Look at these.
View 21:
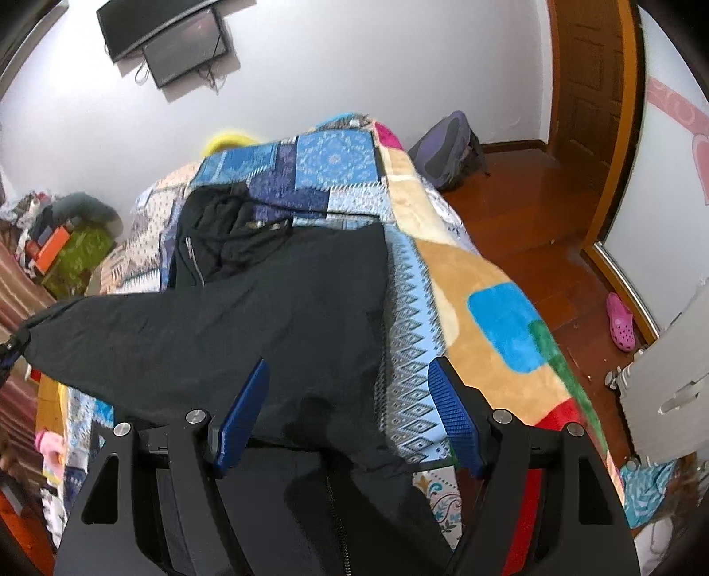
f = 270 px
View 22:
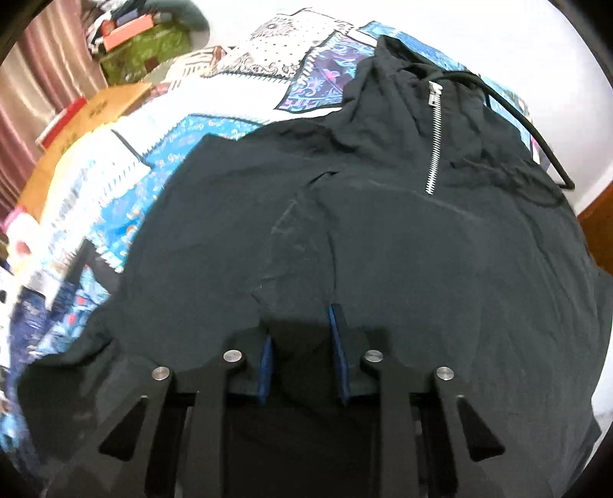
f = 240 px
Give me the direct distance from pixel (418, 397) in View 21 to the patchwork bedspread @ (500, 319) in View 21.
about 128mm

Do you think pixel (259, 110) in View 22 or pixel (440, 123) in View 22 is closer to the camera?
pixel (440, 123) in View 22

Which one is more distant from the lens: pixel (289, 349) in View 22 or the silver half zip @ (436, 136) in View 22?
the silver half zip @ (436, 136) in View 22

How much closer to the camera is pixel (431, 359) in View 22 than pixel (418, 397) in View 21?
83mm

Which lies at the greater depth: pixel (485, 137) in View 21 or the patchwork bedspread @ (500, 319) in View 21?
pixel (485, 137) in View 21

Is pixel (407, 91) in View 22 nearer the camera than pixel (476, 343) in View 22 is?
no

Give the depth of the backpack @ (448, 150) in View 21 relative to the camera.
about 1131mm

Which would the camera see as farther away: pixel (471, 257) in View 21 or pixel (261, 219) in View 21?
pixel (261, 219) in View 21

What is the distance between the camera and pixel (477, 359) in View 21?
about 215mm

